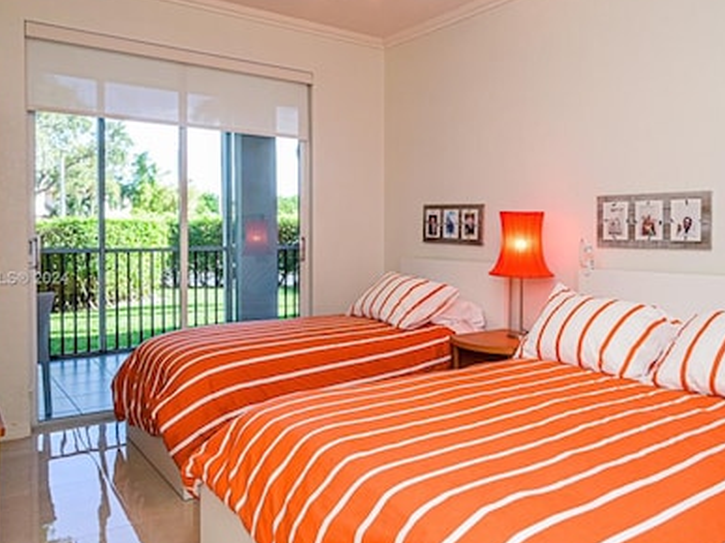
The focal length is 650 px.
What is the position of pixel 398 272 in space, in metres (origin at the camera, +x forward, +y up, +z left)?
(4.88, -0.01, -0.28)

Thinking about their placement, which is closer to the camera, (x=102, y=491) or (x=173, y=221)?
(x=102, y=491)

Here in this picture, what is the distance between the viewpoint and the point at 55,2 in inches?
154

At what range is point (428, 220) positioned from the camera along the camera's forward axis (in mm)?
4641

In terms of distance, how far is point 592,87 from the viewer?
3.38 meters

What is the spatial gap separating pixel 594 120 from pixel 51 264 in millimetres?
3442

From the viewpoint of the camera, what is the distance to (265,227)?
481 cm

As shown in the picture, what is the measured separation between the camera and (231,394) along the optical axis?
2.93 meters

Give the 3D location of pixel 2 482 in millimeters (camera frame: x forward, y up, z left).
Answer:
(3235, -989, 1670)

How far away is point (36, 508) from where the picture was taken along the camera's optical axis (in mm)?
2952

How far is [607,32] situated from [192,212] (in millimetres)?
2830

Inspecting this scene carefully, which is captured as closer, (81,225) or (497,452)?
(497,452)

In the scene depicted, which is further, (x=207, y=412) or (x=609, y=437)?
(x=207, y=412)

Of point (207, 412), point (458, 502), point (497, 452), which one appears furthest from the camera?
point (207, 412)

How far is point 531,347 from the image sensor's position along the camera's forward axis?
2.97 meters

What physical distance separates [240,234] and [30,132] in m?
1.40

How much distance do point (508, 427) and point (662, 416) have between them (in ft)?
1.72

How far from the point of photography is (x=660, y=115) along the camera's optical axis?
304cm

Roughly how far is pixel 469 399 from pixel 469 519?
2.93 ft

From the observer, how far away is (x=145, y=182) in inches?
176

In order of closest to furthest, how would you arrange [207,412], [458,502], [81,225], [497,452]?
[458,502]
[497,452]
[207,412]
[81,225]

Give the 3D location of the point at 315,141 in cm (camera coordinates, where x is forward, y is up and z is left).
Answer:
(483, 95, 33)

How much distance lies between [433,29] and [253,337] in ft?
8.24
